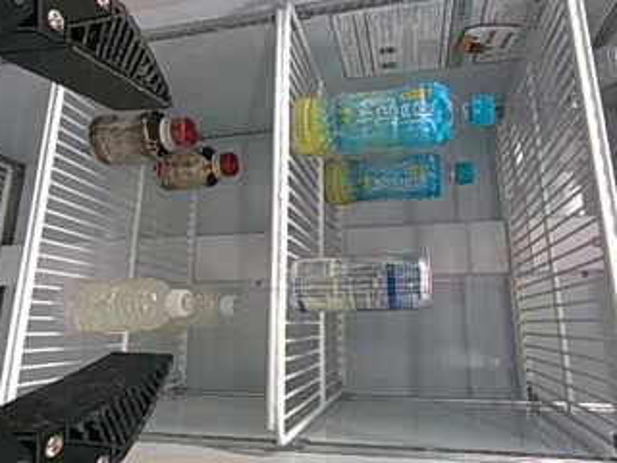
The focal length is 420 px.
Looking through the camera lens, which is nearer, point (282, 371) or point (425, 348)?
point (282, 371)

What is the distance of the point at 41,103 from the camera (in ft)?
2.338

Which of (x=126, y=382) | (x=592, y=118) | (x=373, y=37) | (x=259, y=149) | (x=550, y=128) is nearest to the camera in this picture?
(x=126, y=382)

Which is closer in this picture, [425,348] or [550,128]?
[550,128]

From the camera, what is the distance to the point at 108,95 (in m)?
0.160

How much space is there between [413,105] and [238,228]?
455 millimetres

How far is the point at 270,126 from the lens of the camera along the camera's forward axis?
764 mm

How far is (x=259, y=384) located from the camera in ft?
2.299

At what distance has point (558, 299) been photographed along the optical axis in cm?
46.8

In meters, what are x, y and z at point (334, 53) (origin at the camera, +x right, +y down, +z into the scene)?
(0.036, -0.242, 0.564)

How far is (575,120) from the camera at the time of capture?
0.382 meters

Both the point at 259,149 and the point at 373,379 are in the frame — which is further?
the point at 259,149

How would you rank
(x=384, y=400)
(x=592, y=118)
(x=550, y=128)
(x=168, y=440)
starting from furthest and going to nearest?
1. (x=384, y=400)
2. (x=550, y=128)
3. (x=168, y=440)
4. (x=592, y=118)

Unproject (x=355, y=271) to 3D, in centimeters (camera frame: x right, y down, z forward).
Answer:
(4.4, 3.7, 38.7)

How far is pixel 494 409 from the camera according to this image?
55.8 centimetres

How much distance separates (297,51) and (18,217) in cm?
80.2

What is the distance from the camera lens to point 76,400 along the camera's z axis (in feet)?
0.435

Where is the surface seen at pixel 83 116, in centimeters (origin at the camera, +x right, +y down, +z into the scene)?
(-29.4, -15.1, 55.7)

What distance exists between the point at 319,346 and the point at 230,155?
0.329 m

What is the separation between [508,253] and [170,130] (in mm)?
529

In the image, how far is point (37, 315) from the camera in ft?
1.758

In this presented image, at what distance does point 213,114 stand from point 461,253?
0.481m
